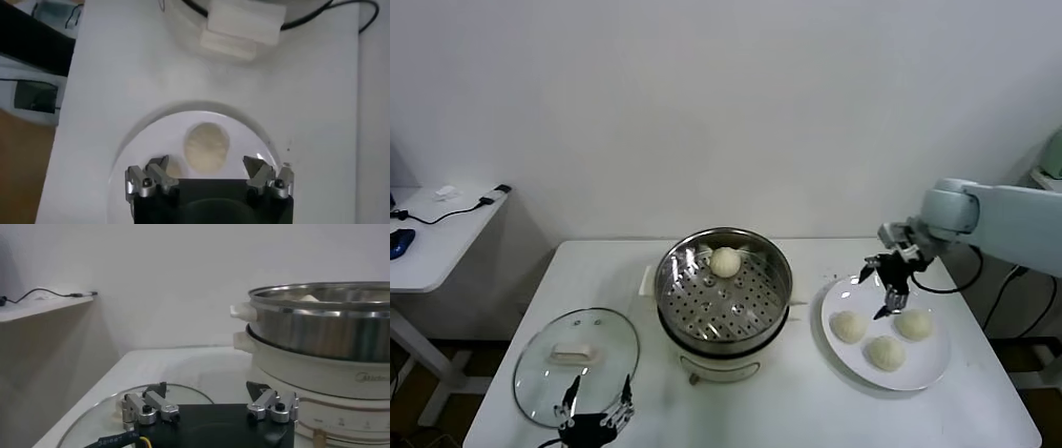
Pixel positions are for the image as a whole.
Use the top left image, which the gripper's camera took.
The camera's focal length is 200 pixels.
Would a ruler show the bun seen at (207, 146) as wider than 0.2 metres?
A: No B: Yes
A
